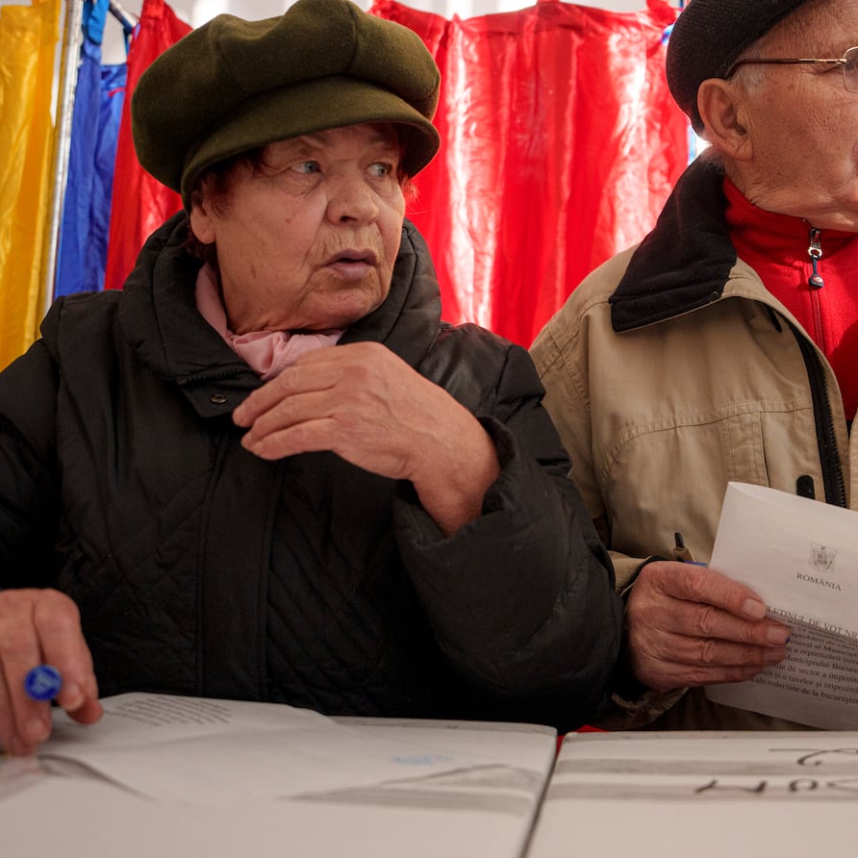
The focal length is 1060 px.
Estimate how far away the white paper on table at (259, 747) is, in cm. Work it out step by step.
Edges: (59, 727), (479, 764)
Physical size ≈ 30.0 cm
Size in the image = √((479 - 59)² + (764 - 727)²) = 422 px
Distance from the camera = focal length · physical size / size in the image = 1060 · 30.0 / 422 = 75.4 cm
